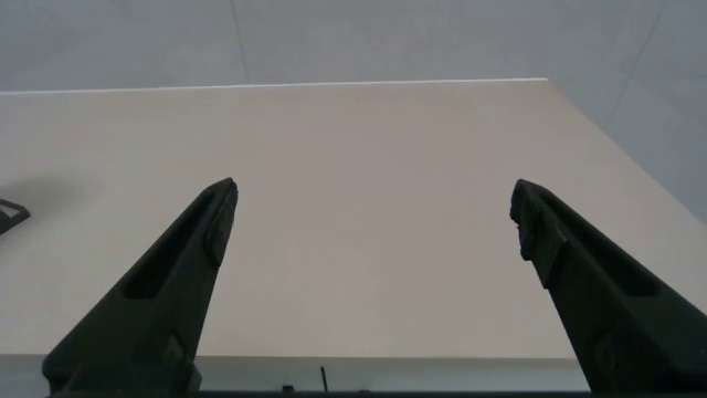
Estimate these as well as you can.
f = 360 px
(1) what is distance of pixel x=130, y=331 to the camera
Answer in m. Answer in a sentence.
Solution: Looking through the camera, pixel x=130, y=331 is about 0.066 meters away.
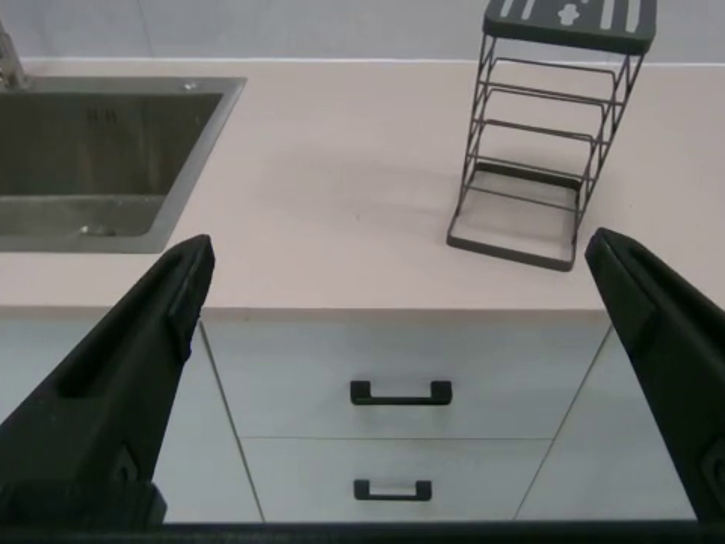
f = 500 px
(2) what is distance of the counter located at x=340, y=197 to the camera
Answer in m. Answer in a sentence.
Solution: Looking through the camera, the counter located at x=340, y=197 is about 0.519 meters away.
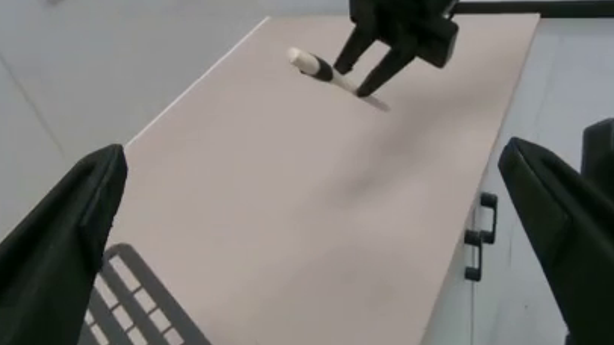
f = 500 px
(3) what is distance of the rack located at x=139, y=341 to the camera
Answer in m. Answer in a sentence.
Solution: Looking through the camera, the rack located at x=139, y=341 is about 0.327 meters away.
